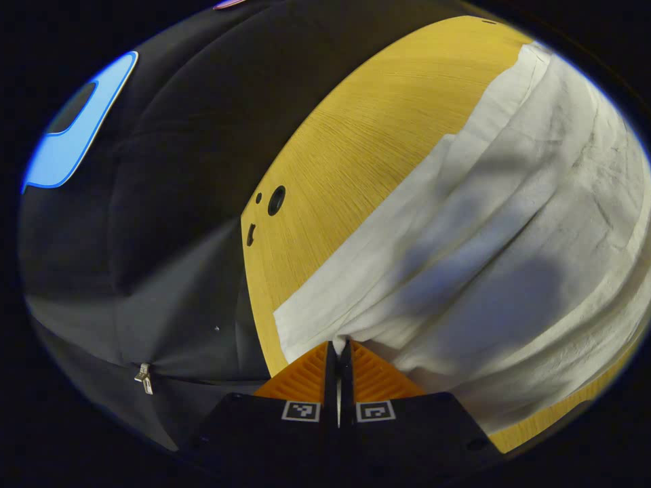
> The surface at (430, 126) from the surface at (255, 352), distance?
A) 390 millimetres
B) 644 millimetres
B
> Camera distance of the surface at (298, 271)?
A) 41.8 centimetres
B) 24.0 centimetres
B
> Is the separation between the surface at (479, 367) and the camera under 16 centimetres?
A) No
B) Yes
B
